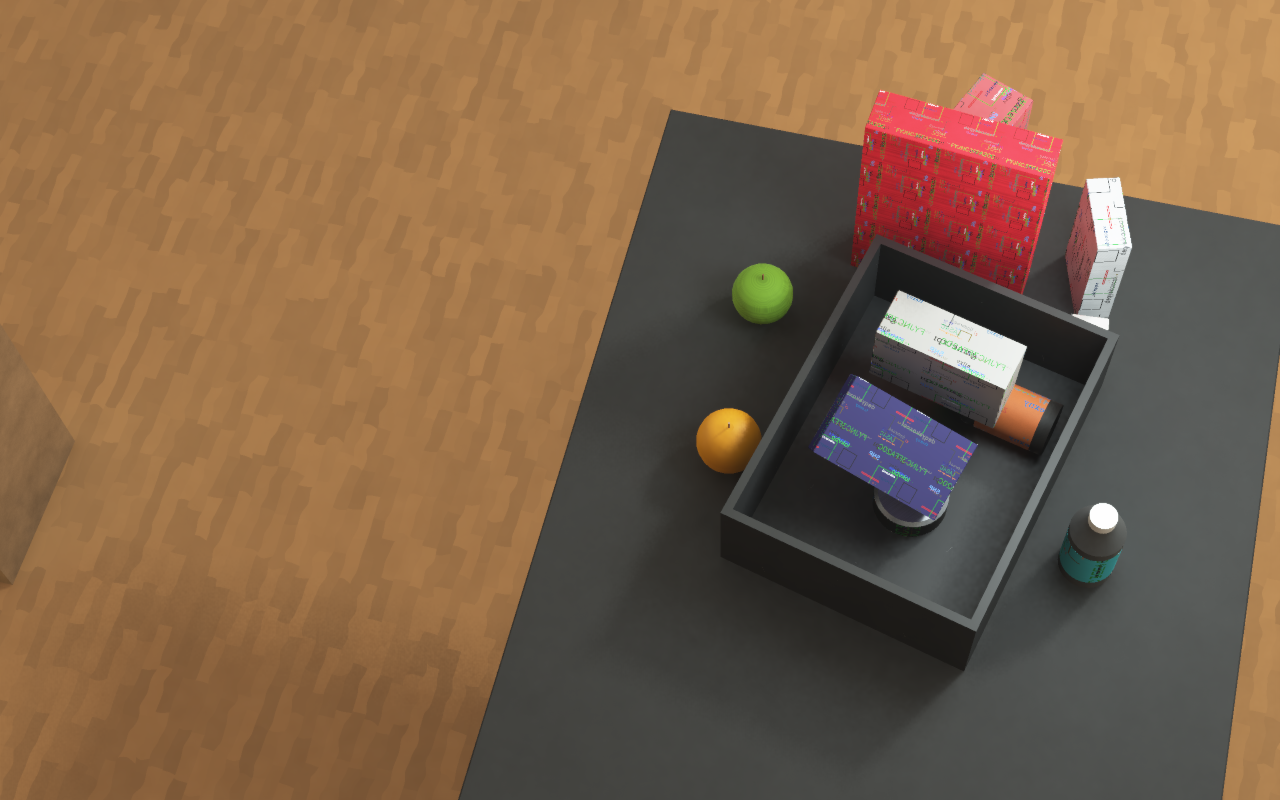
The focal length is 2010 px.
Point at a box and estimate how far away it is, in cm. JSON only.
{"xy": [892, 446], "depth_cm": 218.8}
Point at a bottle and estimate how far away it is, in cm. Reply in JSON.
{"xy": [1092, 545], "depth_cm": 216.3}
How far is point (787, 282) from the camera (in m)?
2.381
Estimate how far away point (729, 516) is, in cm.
217.0
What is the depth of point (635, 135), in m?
3.504
